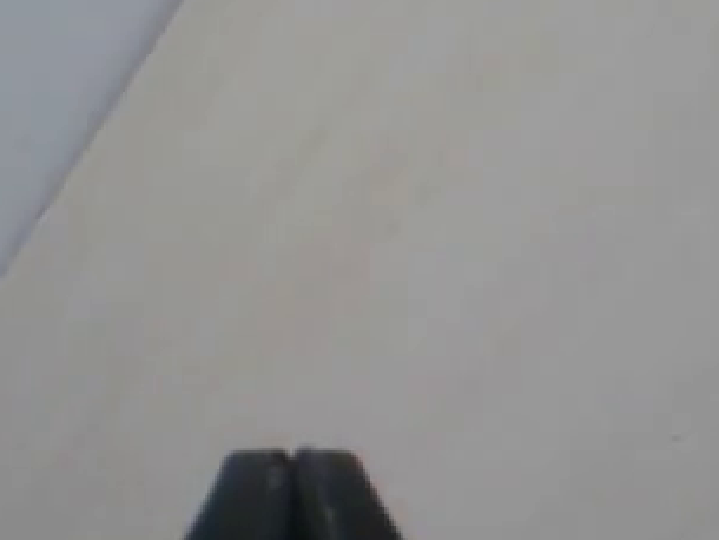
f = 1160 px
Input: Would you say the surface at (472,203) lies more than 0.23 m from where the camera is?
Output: Yes.
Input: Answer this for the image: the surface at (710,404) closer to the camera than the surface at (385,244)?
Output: Yes.
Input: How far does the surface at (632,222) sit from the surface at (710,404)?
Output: About 0.056 m.
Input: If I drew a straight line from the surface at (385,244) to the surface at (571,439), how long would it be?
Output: About 0.094 m.
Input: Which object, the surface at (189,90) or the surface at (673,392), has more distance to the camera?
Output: The surface at (189,90).
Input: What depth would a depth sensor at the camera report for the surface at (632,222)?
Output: About 0.344 m.
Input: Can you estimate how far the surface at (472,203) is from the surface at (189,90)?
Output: About 0.149 m.
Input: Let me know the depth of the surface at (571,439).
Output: About 0.353 m.
